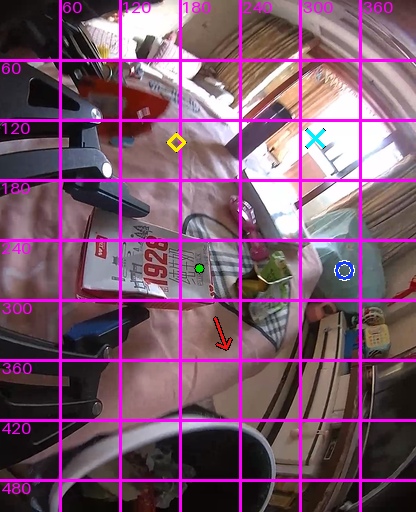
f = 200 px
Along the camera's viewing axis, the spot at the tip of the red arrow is 16.1 cm out.
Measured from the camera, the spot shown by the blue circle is 117.4 cm away.
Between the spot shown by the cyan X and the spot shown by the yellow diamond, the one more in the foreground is the spot shown by the yellow diamond.
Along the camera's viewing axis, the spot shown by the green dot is 12.9 cm out.
